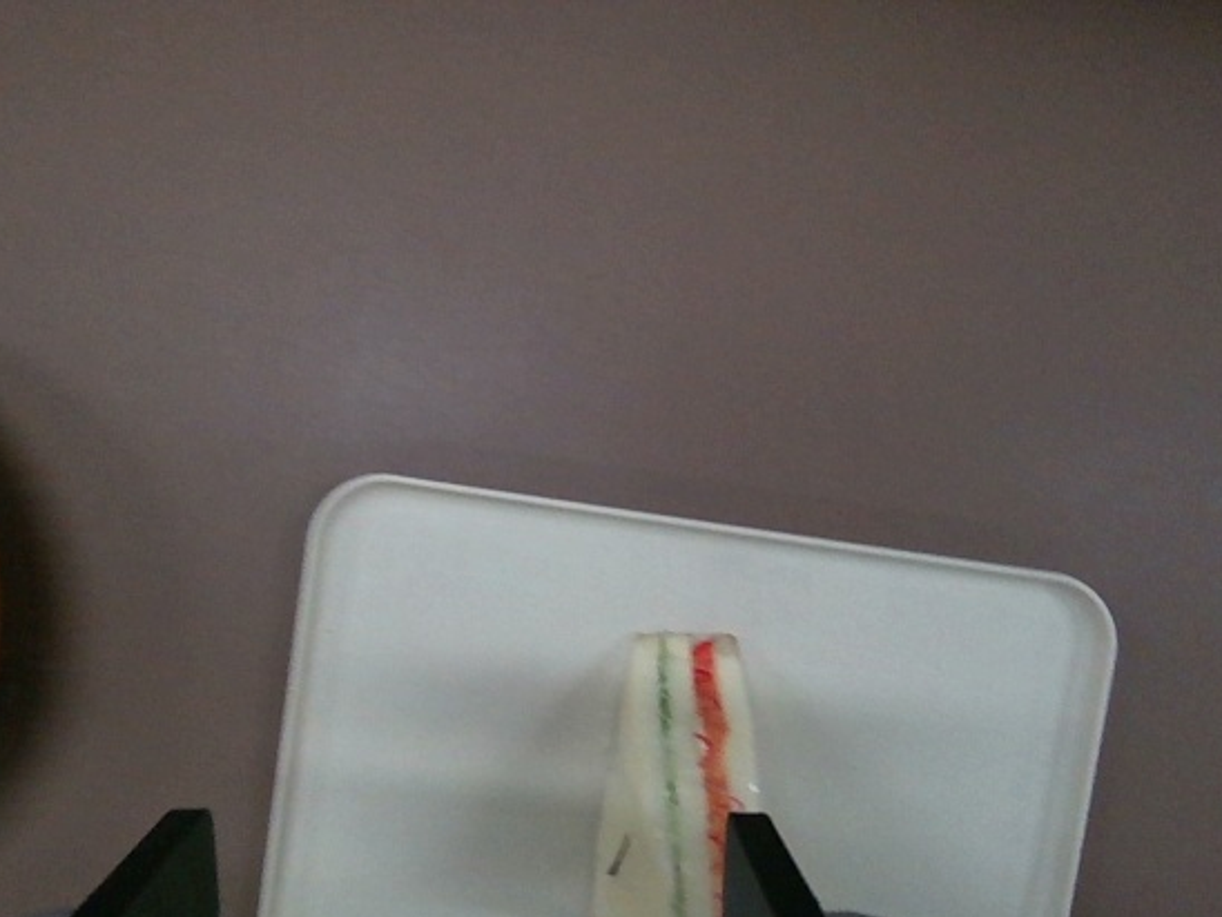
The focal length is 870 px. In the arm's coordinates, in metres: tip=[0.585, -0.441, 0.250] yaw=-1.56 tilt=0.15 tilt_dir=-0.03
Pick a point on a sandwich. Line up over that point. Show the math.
Sandwich: at (674, 804)
Going straight down, the gripper lands at: (509, 652)
Gap right in the picture: about 0.076 m
Gap up in the picture: about -0.072 m
Picture right, in the arm's axes = (cos(yaw), sin(yaw)) = (cos(-1.56), sin(-1.56)) = (0.011, -1.000)
Picture up, in the arm's axes = (-sin(yaw), cos(yaw)) = (1.000, 0.011)
Move = gap right * picture right + gap up * picture up = 0.076 * (0.011, -1.000) + (-0.072) * (1.000, 0.011) = (-0.071, -0.077) m
New position = tip + move = (0.585, -0.441) + (-0.071, -0.077) = (0.514, -0.518) m
Distance to move = sqrt((-0.071)^2 + (-0.077)^2) = 0.105 m
Lined up before the move (within 0.02 m)? 0.105 >= 0.02, so no
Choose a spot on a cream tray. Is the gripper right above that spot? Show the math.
Cream tray: at (469, 670)
Going straight down, the gripper lands at: (509, 652)
Gap right in the picture: about -0.019 m
Gap up in the picture: about -0.008 m
Picture right, in the arm's axes = (cos(yaw), sin(yaw)) = (cos(-1.56), sin(-1.56)) = (0.011, -1.000)
Picture up, in the arm's axes = (-sin(yaw), cos(yaw)) = (1.000, 0.011)
Move = gap right * picture right + gap up * picture up = -0.019 * (0.011, -1.000) + (-0.008) * (1.000, 0.011) = (-0.008, 0.019) m
New position = tip + move = (0.585, -0.441) + (-0.008, 0.019) = (0.577, -0.422) m
Distance to move = sqrt((-0.008)^2 + 0.019^2) = 0.021 m
Lined up (within 0.02 m)? 0.021 >= 0.02, so no
